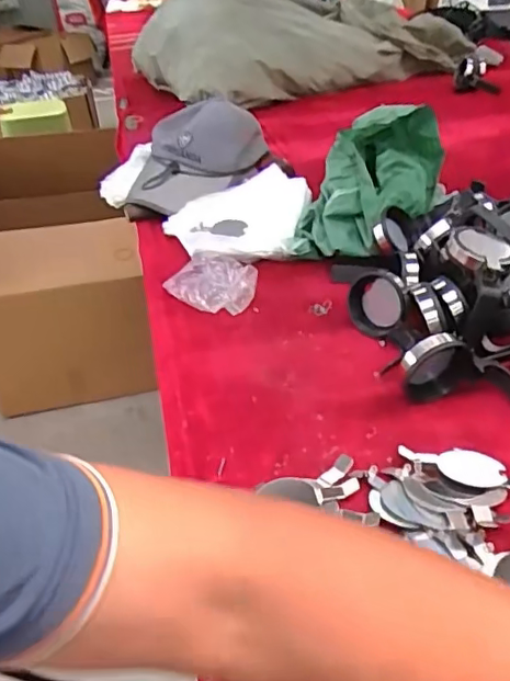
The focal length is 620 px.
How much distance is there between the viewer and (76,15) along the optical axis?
2349 mm

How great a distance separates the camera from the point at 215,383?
0.60 meters

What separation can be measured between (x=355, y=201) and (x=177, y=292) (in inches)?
9.33

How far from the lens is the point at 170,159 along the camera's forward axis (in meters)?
0.91

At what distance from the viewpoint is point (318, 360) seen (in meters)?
0.64

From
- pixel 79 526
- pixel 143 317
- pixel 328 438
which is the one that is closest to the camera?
pixel 79 526

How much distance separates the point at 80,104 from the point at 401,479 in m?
2.17

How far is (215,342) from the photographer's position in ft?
2.18

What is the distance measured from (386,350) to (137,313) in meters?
0.93

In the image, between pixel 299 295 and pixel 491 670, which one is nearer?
pixel 491 670

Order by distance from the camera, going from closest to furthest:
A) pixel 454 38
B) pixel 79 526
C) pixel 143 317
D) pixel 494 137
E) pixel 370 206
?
pixel 79 526 → pixel 370 206 → pixel 494 137 → pixel 143 317 → pixel 454 38

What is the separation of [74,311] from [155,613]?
4.373 ft

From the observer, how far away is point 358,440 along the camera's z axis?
540 mm

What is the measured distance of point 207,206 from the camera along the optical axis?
2.849 ft

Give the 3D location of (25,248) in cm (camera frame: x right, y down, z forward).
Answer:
(-54.1, -21.7, 147.2)

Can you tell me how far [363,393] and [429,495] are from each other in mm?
137

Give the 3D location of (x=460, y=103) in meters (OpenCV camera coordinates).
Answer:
(0.480, -0.554, 1.471)

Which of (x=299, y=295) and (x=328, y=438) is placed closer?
(x=328, y=438)

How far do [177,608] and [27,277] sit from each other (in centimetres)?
132.8

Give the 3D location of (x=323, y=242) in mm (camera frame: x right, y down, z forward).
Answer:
(85, -121, 779)

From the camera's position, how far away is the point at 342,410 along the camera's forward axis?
1.885 ft

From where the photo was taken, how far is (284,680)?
0.26 m

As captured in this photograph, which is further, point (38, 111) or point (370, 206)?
point (38, 111)
